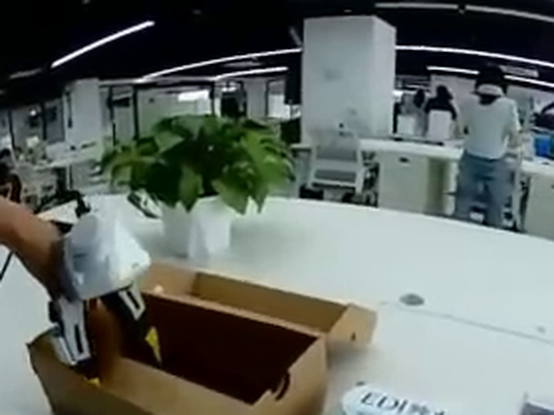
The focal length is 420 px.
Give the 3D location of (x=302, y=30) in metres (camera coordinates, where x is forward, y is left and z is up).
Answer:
(5.544, -0.275, 2.529)

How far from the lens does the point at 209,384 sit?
0.436 meters

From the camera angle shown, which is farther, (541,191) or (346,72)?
(346,72)

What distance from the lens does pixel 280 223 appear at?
43.42 inches

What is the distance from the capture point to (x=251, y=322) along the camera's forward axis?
401 millimetres

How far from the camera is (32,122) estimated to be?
5.764 meters

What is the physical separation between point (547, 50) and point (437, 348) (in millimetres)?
6252

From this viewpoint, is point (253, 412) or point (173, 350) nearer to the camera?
point (253, 412)

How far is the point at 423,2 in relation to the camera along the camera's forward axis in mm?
4869

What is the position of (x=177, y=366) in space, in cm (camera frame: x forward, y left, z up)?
(46.3, 12.2, -18.2)

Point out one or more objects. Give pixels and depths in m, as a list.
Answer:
- shoe box (193, 374): 0.451 m
- potted plant (199, 175): 0.759 m

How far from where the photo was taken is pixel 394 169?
11.047 ft

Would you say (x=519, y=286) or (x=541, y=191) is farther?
(x=541, y=191)

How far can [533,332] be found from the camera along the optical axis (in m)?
0.512

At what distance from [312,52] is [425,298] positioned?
5364mm

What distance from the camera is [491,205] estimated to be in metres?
2.671

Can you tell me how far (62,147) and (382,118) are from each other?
455.7cm

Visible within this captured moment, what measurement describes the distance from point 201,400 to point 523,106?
631.5 cm
